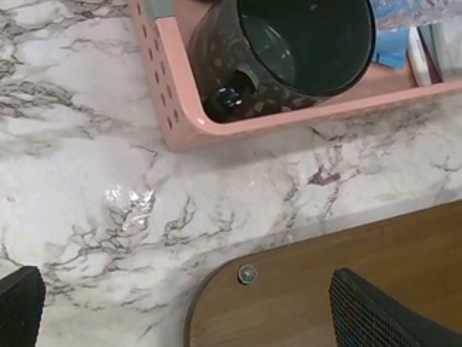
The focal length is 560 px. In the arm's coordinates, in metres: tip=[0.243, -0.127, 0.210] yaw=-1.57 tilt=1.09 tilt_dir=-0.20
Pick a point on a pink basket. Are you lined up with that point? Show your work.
Pink basket: at (167, 14)
Spot straight below the gripper: (81, 297)
Error right in the picture: about 0.025 m
Error up in the picture: about 0.140 m
Picture right, in the arm's axes = (cos(yaw), sin(yaw)) = (cos(-1.57), sin(-1.57)) = (0.001, -1.000)
Picture up, in the arm's axes = (-sin(yaw), cos(yaw)) = (1.000, 0.001)
Move = error right * picture right + error up * picture up = 0.025 * (0.001, -1.000) + 0.140 * (1.000, 0.001) = (0.140, -0.025) m
Target = tip + move = (0.243, -0.127) + (0.140, -0.025) = (0.383, -0.152) m
Distance to move = sqrt(0.140^2 + (-0.025)^2) = 0.142 m
Lined up (within 0.02 m)? 0.142 >= 0.02, so no
